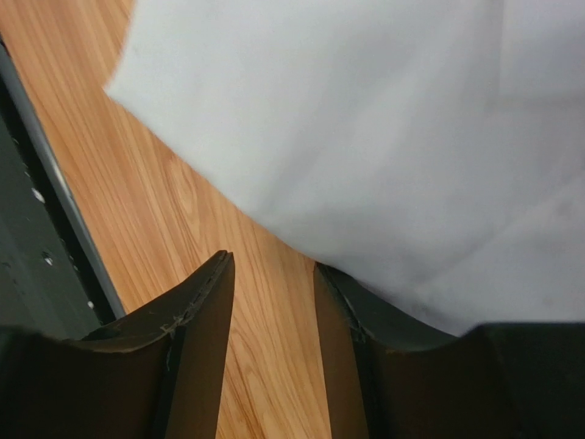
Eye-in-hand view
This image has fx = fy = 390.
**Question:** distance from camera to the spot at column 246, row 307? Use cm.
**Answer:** Close to 18.8 centimetres.

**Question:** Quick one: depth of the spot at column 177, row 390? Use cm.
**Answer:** 7.1 centimetres from the camera.

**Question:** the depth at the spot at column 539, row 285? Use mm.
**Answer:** Estimated at 126 millimetres.

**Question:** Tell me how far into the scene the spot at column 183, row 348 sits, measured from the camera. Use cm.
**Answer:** The depth is 7.6 centimetres.

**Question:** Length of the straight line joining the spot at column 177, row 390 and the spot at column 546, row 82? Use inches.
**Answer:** About 4.6 inches apart.

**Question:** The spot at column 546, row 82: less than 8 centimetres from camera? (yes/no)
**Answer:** no

